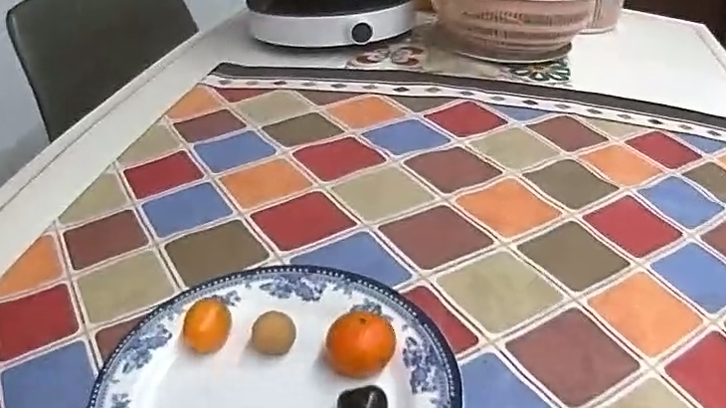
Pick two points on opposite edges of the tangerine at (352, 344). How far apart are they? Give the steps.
Physical span ≈ 4.0 cm
Edge pixels: (325, 344), (395, 344)
Span in pixels = 395 − 325 = 70 px
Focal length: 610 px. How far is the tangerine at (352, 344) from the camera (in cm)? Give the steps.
Depth = focal length × physical span / span in pixels = 610 × 4.0 / 70 = 34.9 cm
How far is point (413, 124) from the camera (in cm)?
61.4
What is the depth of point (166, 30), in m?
1.005
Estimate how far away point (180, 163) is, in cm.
59.0
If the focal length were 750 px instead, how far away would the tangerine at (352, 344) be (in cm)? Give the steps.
Depth = focal length × physical span / span in pixels = 750 × 4.0 / 70 = 42.9 cm
